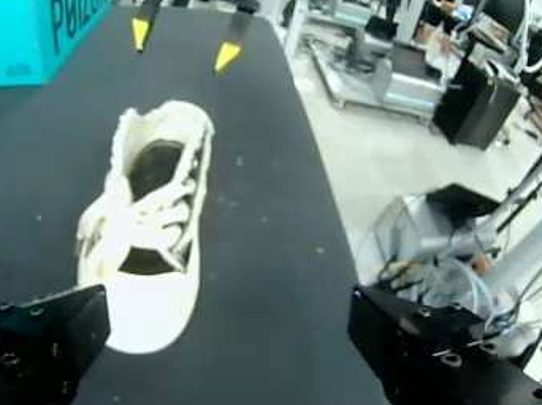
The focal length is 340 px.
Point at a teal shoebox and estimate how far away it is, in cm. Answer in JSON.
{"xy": [13, 16], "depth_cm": 36.6}
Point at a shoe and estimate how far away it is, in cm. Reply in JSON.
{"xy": [148, 214], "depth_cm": 23.4}
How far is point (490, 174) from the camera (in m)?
1.856
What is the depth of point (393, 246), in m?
0.986
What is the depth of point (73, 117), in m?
0.411
